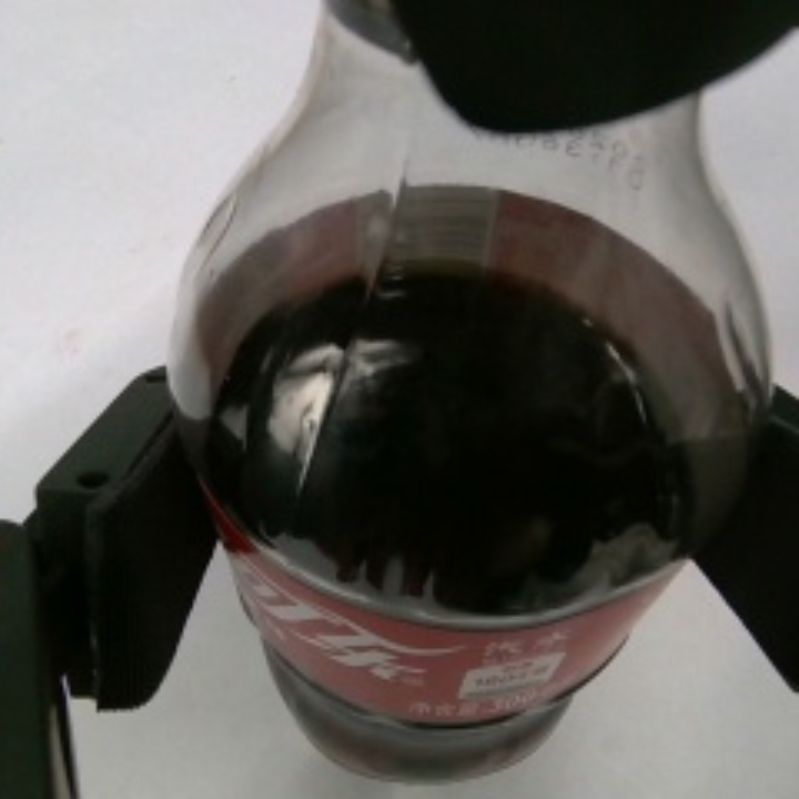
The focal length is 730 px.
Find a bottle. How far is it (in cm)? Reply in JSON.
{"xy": [474, 374], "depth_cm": 6.5}
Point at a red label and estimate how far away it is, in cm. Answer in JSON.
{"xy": [421, 674], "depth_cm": 7.9}
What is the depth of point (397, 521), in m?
0.067
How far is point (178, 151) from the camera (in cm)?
30.7
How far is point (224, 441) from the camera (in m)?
0.074
